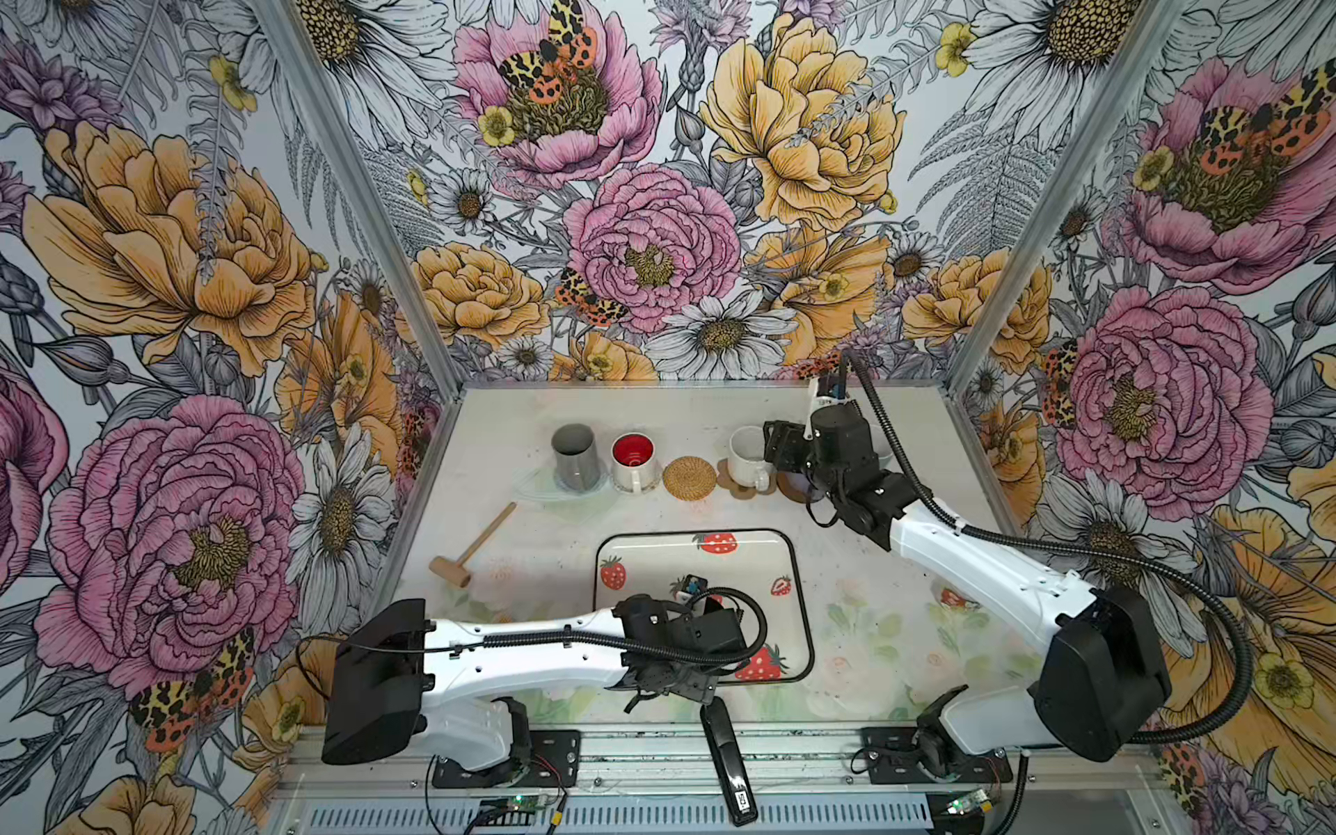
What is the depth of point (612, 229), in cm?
99.9
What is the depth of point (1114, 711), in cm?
42.5
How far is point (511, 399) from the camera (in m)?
1.245
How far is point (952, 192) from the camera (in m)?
0.951
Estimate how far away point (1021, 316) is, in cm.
105.6
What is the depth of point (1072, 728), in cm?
45.2
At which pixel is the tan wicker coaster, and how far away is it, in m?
(690, 479), 1.071 m
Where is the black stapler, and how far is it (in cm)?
(737, 787), 69.5 cm
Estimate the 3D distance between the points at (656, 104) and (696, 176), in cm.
13.1
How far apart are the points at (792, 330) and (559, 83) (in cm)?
64.1
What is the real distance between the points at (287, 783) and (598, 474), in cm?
64.8
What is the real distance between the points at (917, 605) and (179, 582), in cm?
102.3
